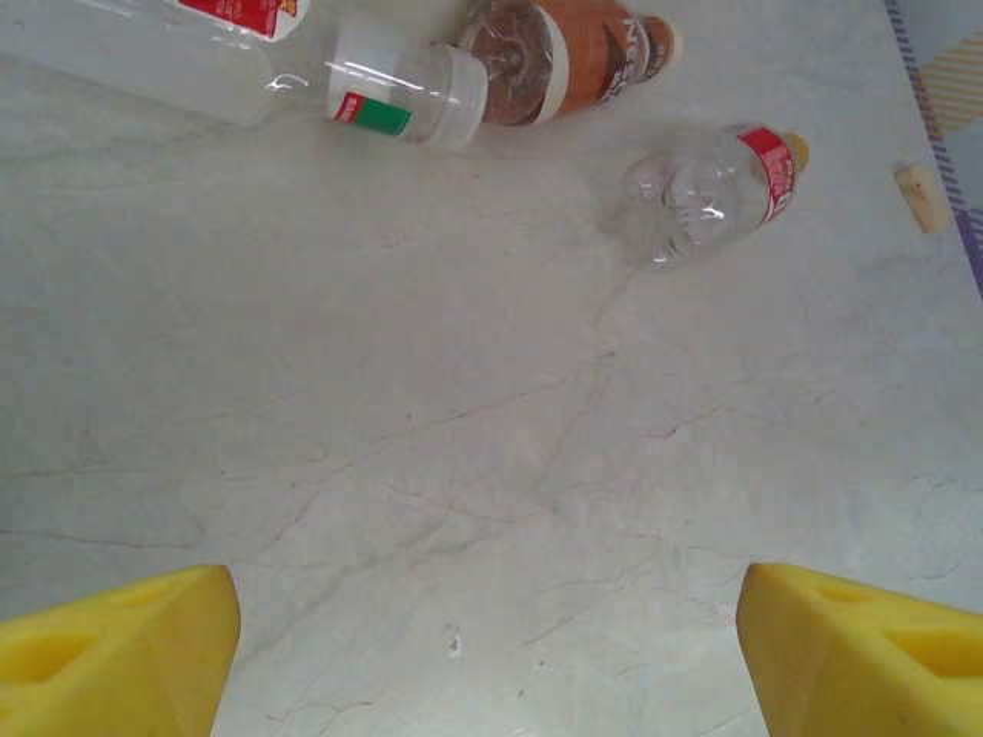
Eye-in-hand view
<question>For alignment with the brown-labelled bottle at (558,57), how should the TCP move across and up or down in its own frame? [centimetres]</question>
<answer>right: 3, up: 8</answer>
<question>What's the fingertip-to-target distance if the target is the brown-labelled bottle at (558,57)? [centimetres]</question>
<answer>24</answer>
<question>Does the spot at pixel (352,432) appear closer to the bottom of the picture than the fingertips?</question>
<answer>no</answer>
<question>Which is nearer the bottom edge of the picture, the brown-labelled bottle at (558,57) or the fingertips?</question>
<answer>the fingertips</answer>
